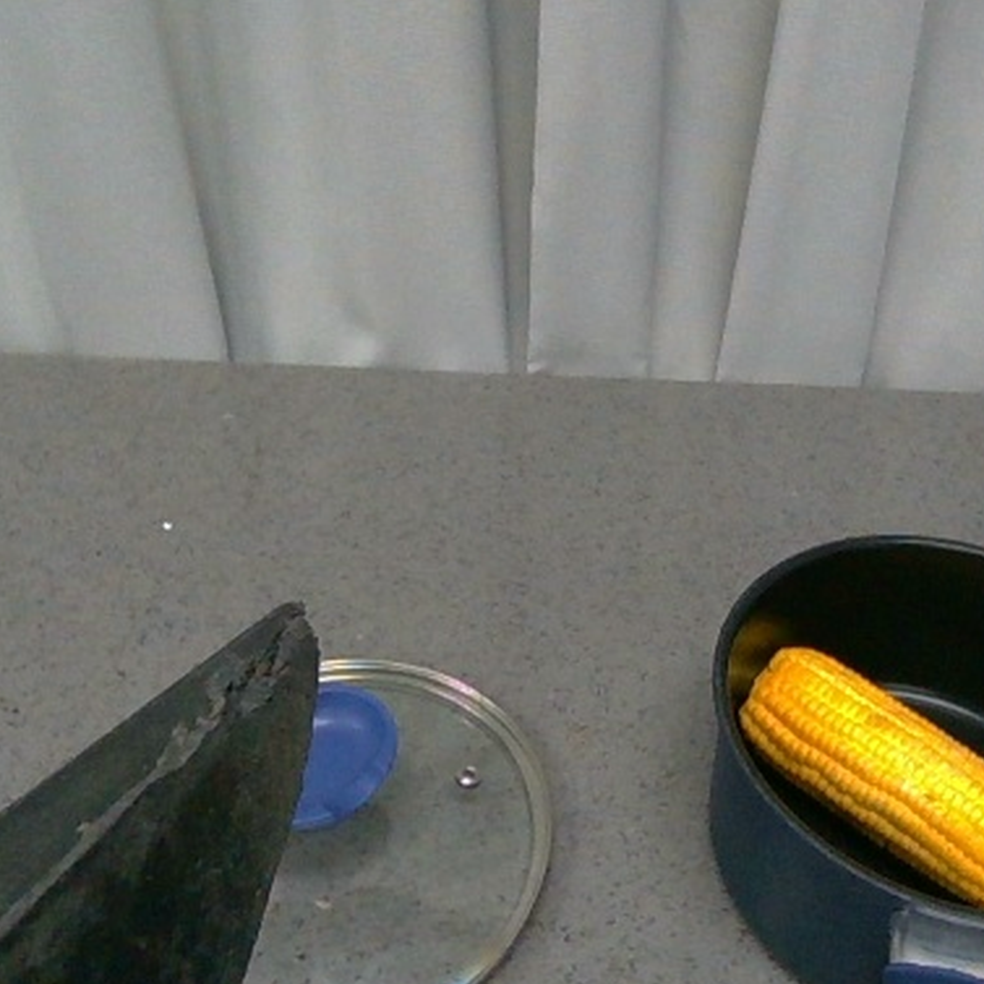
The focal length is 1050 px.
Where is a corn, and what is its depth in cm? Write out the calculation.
Position in the image: (836, 734)
Endpoints: (897, 852), (969, 749)
Size in pixels = √((969 − 897)² + (852 − 749)²) = 126 px
Actual size ≈ 4.4 cm
Distance = focal length × actual size ÷ size in pixels = 1050 × 4.4 ÷ 126 = 36.7 cm
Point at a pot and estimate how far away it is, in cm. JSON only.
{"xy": [980, 638], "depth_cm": 43.8}
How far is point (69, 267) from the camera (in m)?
0.641
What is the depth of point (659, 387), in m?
0.689
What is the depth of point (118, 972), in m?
0.069
